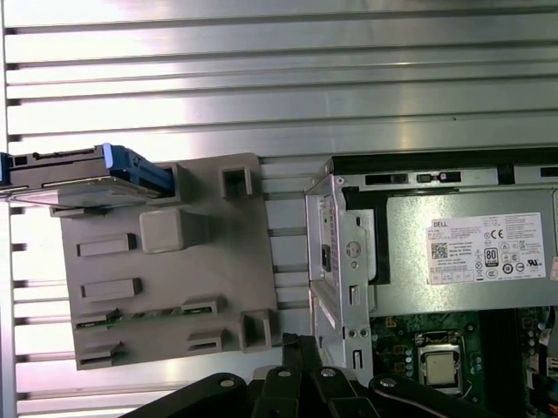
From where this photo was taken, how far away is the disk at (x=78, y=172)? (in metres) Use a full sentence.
Along the camera's viewing axis, the disk at (x=78, y=172) is 0.219 m out.

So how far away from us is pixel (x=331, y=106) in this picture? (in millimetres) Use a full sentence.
The estimated depth of pixel (x=331, y=106) from the camera is 383 mm.

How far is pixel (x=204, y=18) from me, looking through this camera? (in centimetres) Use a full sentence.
The estimated depth of pixel (x=204, y=18) from the camera is 38.3 cm.

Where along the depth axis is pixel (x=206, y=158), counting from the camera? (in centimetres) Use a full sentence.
From where the picture was taken, pixel (x=206, y=158) is about 37.2 cm away.

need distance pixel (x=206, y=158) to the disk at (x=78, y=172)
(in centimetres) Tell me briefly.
Straight-line distance, pixel (x=206, y=158) to the disk at (x=78, y=172): 16.4 cm.

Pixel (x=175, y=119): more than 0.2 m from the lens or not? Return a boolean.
True

